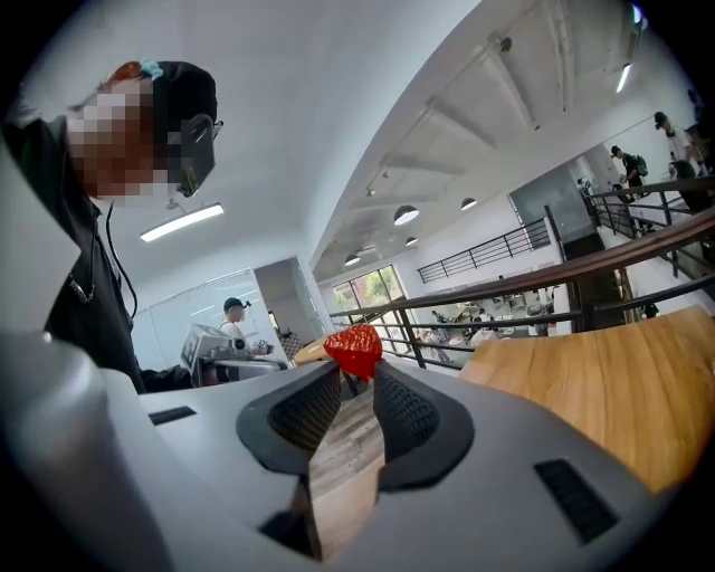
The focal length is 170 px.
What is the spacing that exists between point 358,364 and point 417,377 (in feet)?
0.130

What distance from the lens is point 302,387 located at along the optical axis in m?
0.068

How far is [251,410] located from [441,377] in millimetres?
83

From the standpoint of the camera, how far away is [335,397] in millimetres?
94

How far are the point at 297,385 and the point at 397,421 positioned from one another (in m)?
0.054

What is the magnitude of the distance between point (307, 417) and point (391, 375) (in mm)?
47

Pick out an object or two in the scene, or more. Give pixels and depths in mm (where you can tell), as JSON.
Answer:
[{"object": "dark railing", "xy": [534, 276]}, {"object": "red strawberry", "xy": [354, 348], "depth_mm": 103}]

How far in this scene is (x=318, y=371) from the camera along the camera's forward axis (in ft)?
0.279

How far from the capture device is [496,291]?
22.46 inches

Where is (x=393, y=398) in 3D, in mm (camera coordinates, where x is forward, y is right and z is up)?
(77, 18, -56)

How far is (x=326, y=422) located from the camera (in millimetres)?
84

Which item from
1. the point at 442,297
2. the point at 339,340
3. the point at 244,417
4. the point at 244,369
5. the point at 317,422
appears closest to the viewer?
the point at 244,417

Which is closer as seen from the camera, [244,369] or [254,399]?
[254,399]

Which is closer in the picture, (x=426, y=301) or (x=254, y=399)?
(x=254, y=399)

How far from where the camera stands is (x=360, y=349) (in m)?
0.102

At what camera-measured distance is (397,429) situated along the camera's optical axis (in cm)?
7.4

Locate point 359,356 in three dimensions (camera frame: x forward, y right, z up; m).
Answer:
(0.102, 0.001, -0.042)

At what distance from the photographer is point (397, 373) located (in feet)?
0.266
